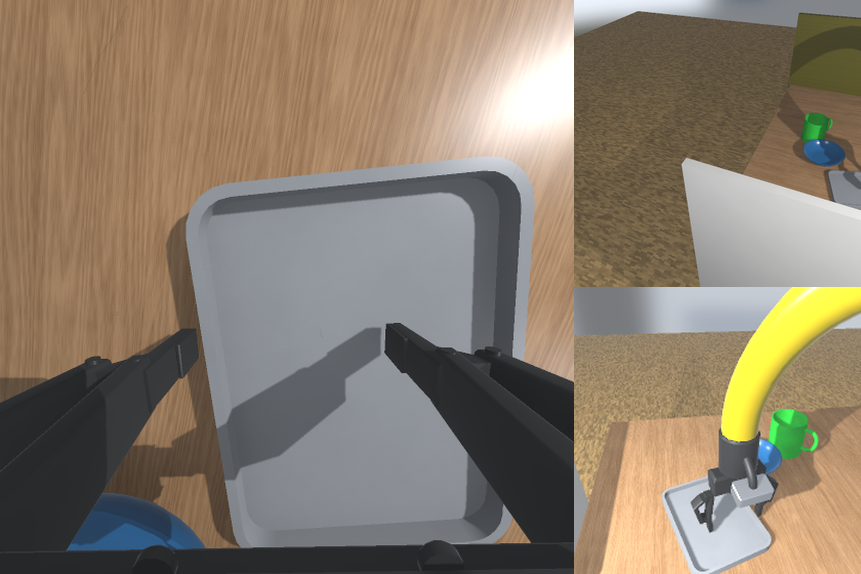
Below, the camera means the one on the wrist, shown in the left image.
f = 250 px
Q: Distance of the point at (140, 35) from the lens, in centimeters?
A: 11.3 centimeters
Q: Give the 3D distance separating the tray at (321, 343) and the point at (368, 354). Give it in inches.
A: 1.0 inches
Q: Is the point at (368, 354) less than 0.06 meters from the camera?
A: nope
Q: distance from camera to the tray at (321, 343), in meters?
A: 0.134 meters
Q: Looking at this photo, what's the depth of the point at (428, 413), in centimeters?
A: 14.0 centimeters
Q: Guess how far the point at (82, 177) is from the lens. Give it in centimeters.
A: 12.4 centimeters
